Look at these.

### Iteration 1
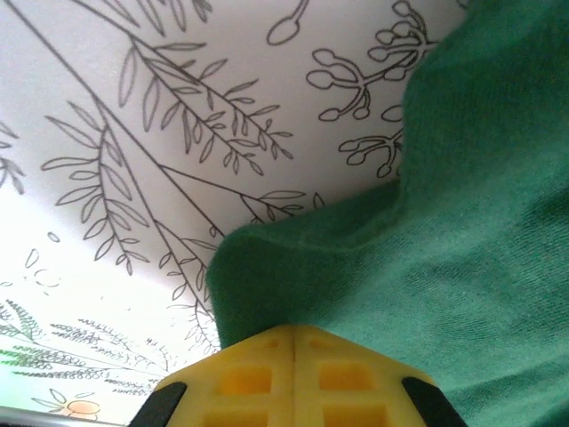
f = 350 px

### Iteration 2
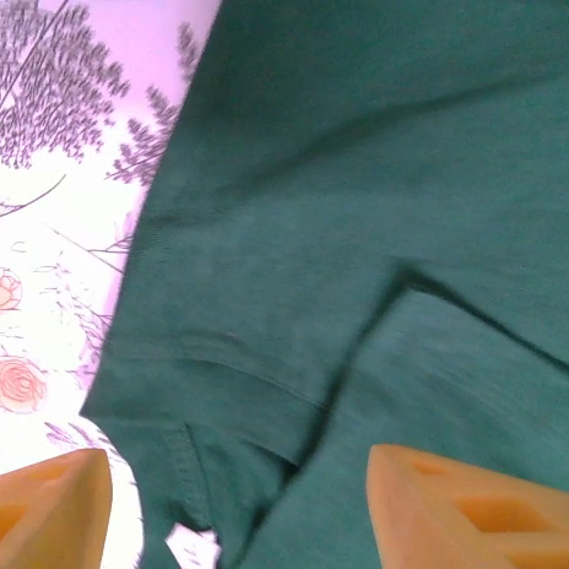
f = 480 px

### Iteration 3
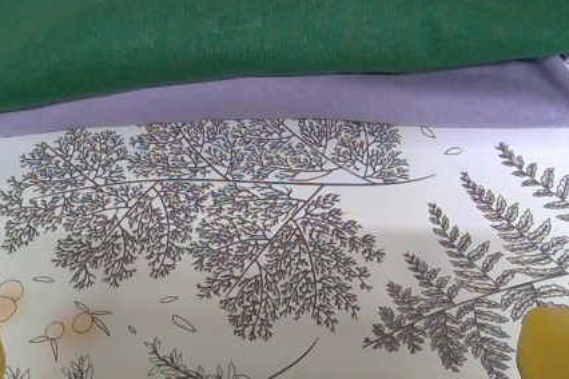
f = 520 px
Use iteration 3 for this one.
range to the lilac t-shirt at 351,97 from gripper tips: 11.3 centimetres
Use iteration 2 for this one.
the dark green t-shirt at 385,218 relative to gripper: Right 4.9 centimetres, then up 2.6 centimetres, then forward 8.1 centimetres
